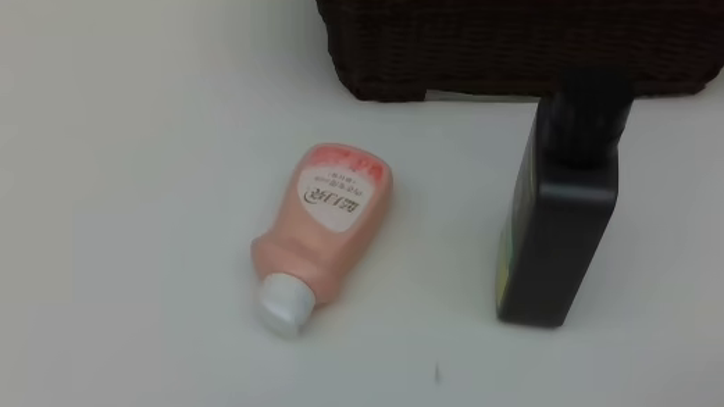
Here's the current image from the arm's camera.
The true width of the pink tube is 4.8 cm.
The distance between the lens and the pink tube is 42.7 cm.
The estimated distance from the dark green pump bottle at pixel (562, 224) to the pink tube at pixel (320, 232) is 12.5 cm.
